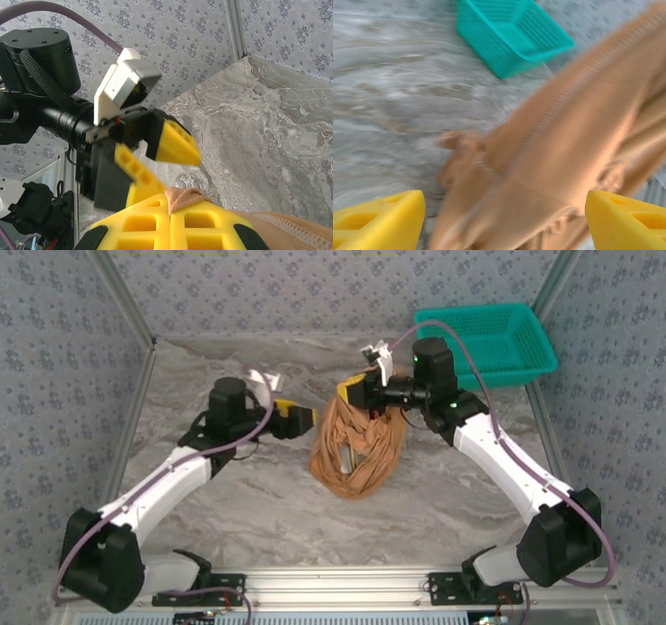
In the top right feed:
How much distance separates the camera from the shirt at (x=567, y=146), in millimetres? Approximately 123 millimetres
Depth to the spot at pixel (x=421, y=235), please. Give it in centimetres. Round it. Approximately 26 centimetres
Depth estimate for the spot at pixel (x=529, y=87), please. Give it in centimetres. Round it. Approximately 57 centimetres
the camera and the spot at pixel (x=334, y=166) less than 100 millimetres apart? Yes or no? No
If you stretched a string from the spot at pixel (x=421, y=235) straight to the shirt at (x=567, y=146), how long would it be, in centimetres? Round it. Approximately 23 centimetres
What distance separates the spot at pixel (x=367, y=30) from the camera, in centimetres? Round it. Approximately 40 centimetres
